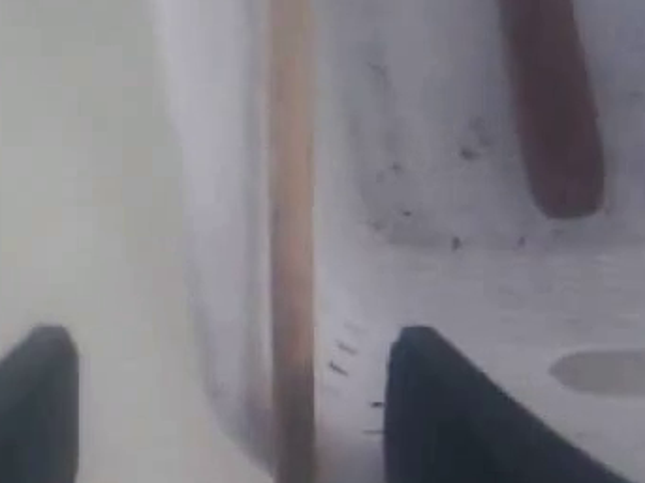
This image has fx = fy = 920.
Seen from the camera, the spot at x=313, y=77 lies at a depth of 21.7 centimetres.
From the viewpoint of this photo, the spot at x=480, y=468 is 8.8 centimetres away.
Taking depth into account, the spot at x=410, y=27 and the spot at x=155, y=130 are 6.8 centimetres apart.
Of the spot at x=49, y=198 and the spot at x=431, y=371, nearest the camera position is the spot at x=431, y=371.
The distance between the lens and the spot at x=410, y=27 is 21.0 centimetres.
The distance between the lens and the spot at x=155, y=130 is 23.0 centimetres.
